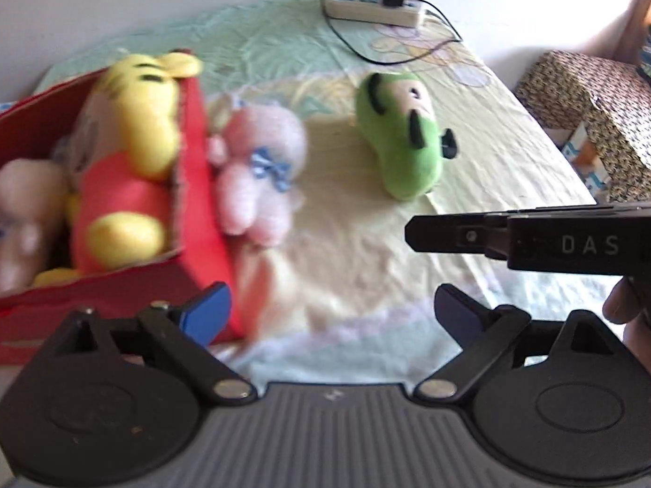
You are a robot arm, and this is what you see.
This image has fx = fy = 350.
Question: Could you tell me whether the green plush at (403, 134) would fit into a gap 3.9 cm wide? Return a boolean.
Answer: false

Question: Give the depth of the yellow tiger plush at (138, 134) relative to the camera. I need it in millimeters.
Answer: Its depth is about 164 mm.

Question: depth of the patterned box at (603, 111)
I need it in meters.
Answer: Approximately 0.664 m.

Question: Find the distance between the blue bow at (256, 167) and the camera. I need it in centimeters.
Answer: Around 27.1 cm.

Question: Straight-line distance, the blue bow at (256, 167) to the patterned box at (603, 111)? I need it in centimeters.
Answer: Roughly 84.8 cm in a straight line.

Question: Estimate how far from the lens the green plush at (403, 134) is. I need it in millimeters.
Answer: Looks like 287 mm.

